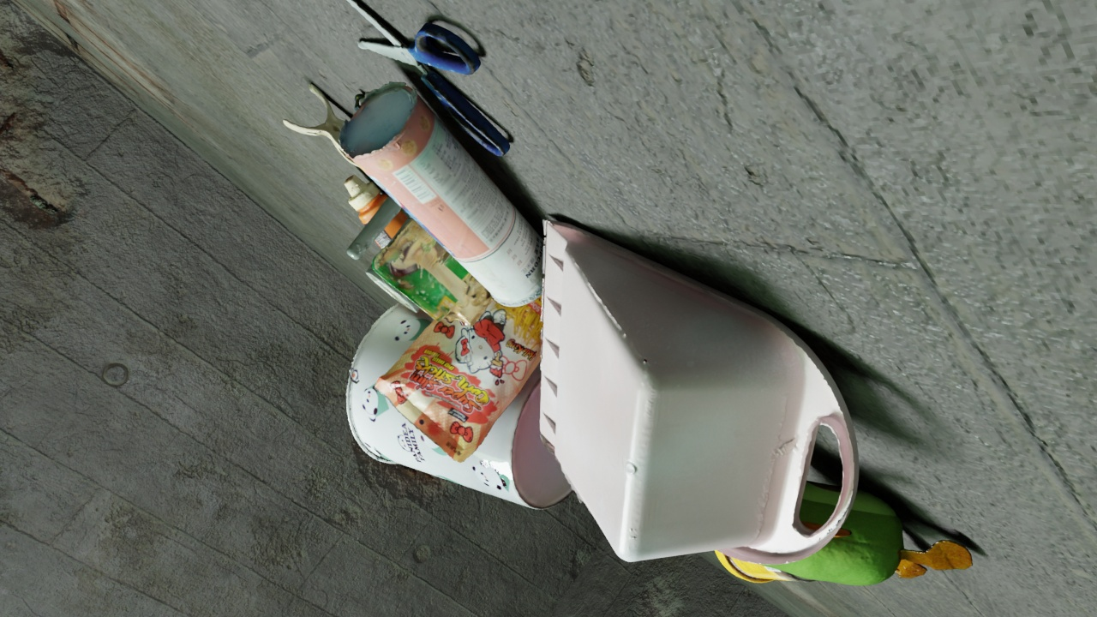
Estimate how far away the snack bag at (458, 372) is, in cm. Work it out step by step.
Opposite edges: (534, 304), (421, 432)
Physical size across the line of sight ≈ 18.1 cm
Apparent size = sqrt((534 - 421)^2 + (432 - 304)^2) = 171 px
Focal length ≈ 790 px
Depth = focal length * physical size / apparent size = 790 * 18.1 / 171 = 83.6 cm
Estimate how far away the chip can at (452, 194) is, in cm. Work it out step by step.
Opposite edges: (357, 109), (541, 293)
Physical size across the line of sight ≈ 21.0 cm
Apparent size = sqrt((541 - 357)^2 + (293 - 109)^2) = 260 px
Depth = focal length * physical size / apparent size = 790 * 21.0 / 260 = 63.8 cm
